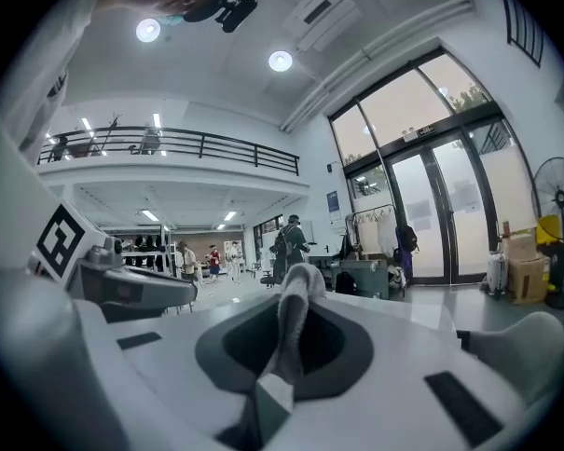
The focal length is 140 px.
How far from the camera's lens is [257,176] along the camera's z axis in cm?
295.5

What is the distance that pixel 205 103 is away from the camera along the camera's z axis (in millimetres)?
2740

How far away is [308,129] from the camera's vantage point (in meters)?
3.64

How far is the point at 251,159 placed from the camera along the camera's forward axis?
319.7 centimetres

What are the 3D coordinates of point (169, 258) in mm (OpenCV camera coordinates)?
(-2261, 659, 2379)

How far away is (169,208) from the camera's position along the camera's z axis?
375.5 centimetres

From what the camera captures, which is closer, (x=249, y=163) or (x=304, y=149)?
(x=249, y=163)

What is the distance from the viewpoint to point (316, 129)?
11.057 ft

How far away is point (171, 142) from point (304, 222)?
11.664ft

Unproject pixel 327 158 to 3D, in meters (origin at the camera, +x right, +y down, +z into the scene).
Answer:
(1.097, -1.620, 3.128)

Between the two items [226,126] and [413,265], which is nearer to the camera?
[413,265]

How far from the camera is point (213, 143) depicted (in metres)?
2.66

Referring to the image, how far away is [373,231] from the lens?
2488 mm

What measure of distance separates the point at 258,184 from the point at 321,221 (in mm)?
1690

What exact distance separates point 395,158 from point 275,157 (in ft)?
9.05

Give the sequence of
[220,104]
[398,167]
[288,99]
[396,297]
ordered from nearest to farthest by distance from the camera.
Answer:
[396,297] → [398,167] → [220,104] → [288,99]

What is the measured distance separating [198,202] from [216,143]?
74.76 inches
